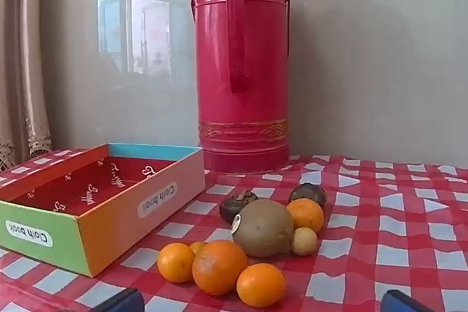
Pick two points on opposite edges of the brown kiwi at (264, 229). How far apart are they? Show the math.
Physical size ≈ 5.2 cm
Edge pixels: (232, 223), (292, 234)
Size in the image = √((292 − 232)² + (234 − 223)²) = 61 px
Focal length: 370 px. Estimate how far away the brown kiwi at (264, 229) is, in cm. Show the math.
Distance from the camera = focal length × physical size ÷ size in the image = 370 × 5.2 ÷ 61 = 31.5 cm
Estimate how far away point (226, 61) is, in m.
0.480
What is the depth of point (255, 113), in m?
0.514
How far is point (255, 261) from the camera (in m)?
0.310
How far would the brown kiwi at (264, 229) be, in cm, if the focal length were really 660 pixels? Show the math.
Distance from the camera = focal length × physical size ÷ size in the image = 660 × 5.2 ÷ 61 = 56.3 cm
